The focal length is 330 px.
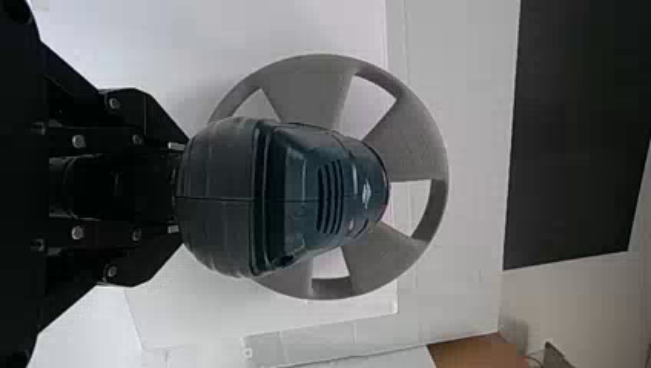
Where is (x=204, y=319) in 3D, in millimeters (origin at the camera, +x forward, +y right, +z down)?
(491, -178, 199)

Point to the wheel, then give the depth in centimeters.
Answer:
(407,138), 35.0 centimeters

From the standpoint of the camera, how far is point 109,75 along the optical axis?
396 millimetres

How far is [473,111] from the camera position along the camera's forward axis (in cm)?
105.1

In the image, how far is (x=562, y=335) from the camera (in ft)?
4.759

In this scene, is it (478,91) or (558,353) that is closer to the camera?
(478,91)

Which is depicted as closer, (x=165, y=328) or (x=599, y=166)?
(x=165, y=328)

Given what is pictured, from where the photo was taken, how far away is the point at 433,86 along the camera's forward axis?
3.331 ft

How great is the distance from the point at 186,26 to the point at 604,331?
1.967 meters

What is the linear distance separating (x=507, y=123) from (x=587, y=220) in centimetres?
58.4

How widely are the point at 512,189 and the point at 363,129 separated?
3.192 ft

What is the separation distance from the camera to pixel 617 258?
1.364 meters

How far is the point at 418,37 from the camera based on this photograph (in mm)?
976

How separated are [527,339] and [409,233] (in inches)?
33.32

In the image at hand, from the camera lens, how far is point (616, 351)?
1.507 meters

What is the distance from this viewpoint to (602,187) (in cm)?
124.7

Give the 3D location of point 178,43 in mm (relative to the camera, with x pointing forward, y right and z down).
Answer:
(395, -175, -171)

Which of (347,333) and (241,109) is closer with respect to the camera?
(241,109)

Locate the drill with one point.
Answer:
(300,200)
